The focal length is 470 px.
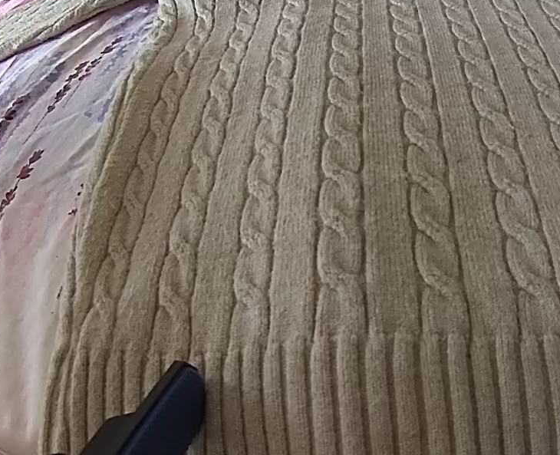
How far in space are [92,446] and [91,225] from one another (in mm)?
92

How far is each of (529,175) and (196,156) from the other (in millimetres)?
119

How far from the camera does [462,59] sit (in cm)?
18.2

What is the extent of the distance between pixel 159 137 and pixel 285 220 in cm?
7.3

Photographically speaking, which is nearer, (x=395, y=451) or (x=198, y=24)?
(x=395, y=451)

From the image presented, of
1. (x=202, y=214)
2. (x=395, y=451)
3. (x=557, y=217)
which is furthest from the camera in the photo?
(x=202, y=214)

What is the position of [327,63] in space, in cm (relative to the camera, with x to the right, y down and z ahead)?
(1.7, -6.8, 18.8)

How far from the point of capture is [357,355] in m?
0.112

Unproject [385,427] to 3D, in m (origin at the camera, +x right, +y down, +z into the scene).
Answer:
(0.023, 0.047, 0.102)

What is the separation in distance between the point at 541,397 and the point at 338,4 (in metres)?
0.208

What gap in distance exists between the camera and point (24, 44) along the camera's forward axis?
30.7 centimetres

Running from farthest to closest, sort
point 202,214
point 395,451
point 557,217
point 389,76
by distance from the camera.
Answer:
point 389,76 > point 202,214 > point 557,217 > point 395,451

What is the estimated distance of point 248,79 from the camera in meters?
0.194

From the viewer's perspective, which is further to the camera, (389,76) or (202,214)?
(389,76)

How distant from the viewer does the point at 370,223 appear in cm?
13.6

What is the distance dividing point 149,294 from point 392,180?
0.272 feet

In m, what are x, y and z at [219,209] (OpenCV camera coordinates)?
(-0.020, -0.006, 0.154)

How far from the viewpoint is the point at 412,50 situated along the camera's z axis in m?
0.188

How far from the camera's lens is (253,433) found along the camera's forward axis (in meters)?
0.109

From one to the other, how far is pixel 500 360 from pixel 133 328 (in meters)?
0.103

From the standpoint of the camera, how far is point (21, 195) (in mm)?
198

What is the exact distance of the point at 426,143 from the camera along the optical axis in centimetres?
15.1
